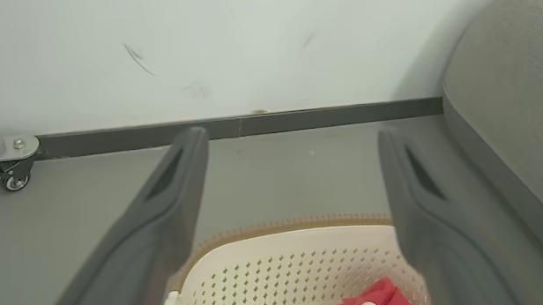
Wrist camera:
[INFO] distant one of the point at <361, 185>, the point at <266, 269>: The point at <361, 185>.
[INFO] camera depth of the point at <51, 278>: 0.575m.
[INFO] depth of the point at <225, 224>: 0.647m.
[INFO] the point at <377, 289> ↔ the point at <471, 1> distance: 0.499m.
[INFO] the point at <489, 227> depth (from camera): 0.696m.
